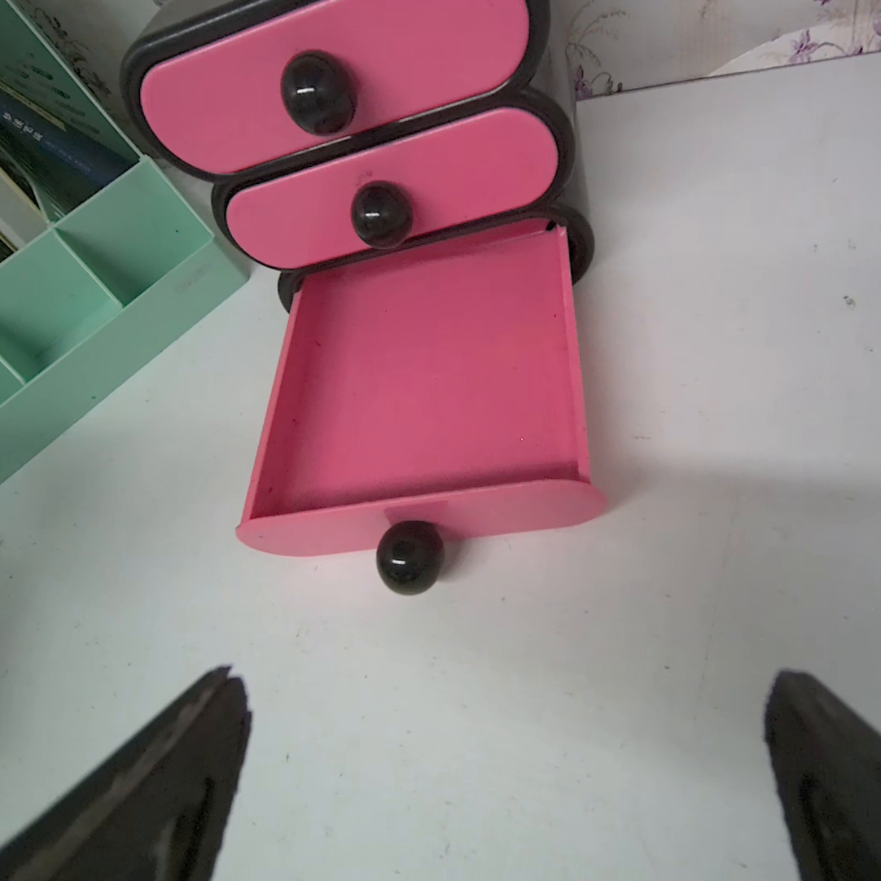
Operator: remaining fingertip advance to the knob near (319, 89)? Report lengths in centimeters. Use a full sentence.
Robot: The forward offset of the knob near (319, 89) from the gripper's fingertips along the approach axis is 18.6 cm.
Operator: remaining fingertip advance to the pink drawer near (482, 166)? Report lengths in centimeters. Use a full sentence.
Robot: The forward offset of the pink drawer near (482, 166) from the gripper's fingertips along the approach axis is 22.4 cm.
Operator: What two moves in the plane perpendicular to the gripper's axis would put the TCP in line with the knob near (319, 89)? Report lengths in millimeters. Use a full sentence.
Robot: To center the knob near (319, 89) on the tool axis, the gripper moves 73 mm to the left and 90 mm up.
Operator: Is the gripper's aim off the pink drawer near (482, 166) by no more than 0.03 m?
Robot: nope
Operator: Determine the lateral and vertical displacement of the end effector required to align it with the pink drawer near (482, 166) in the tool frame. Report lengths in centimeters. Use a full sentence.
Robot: To center the pink drawer near (482, 166) on the tool axis, the gripper moves 0.8 cm to the left and 5.9 cm up.
